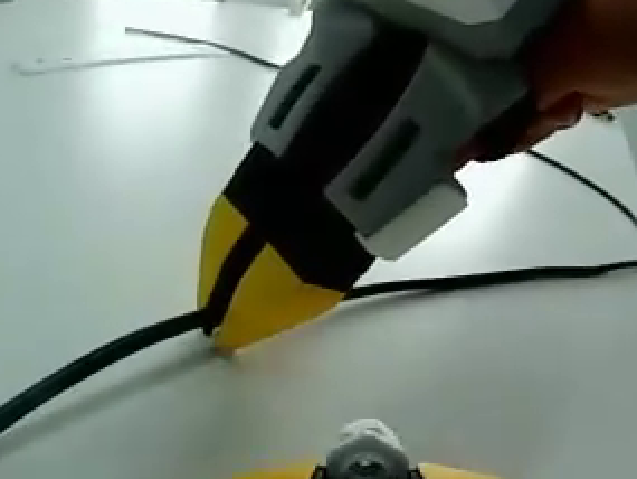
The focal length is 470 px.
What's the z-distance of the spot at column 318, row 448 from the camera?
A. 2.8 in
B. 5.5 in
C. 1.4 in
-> B
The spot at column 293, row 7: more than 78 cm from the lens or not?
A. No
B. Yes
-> B
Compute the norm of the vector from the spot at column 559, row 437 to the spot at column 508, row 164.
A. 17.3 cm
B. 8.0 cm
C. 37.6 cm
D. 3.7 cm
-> C
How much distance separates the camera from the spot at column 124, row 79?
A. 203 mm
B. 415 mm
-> B
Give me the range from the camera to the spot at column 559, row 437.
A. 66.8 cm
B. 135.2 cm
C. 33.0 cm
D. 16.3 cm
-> D
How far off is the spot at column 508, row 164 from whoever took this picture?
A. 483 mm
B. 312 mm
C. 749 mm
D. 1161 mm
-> A
